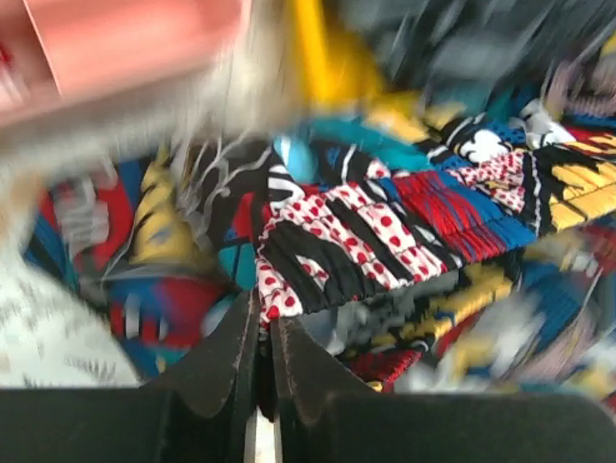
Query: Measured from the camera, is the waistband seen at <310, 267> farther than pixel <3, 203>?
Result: Nope.
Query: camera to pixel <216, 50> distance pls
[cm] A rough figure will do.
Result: 28 cm.
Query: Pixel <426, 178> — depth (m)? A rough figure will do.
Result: 0.20 m.
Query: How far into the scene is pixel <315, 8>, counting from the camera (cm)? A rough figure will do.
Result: 32 cm.
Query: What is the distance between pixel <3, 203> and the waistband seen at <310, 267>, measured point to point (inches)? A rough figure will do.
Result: 11 in.
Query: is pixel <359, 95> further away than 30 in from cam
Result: Nope.
